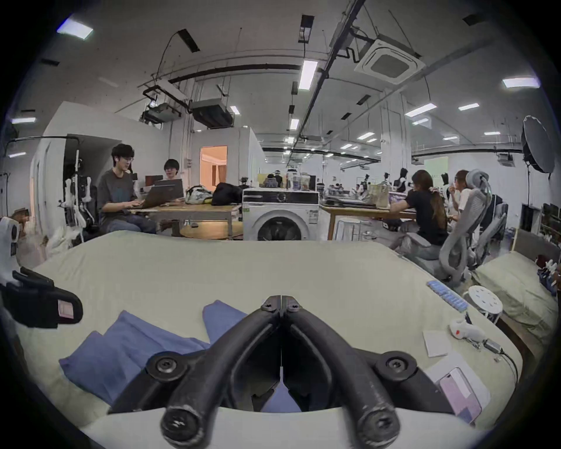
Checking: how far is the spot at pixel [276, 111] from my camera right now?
Maybe 7.073 metres.
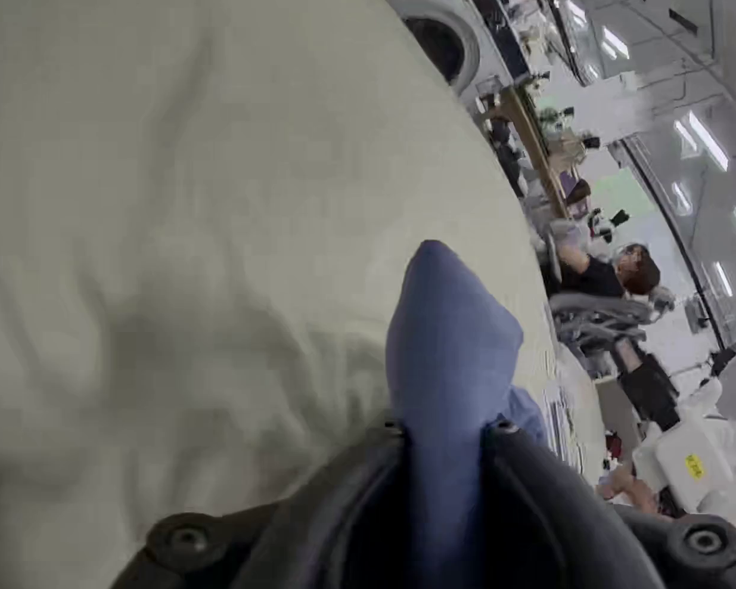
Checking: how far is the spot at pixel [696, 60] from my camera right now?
Maybe 2.799 metres.
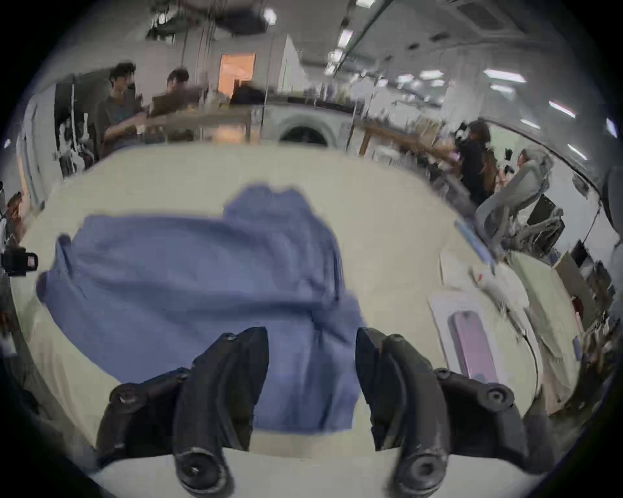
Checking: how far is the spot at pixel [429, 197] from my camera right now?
Maybe 0.677 metres.
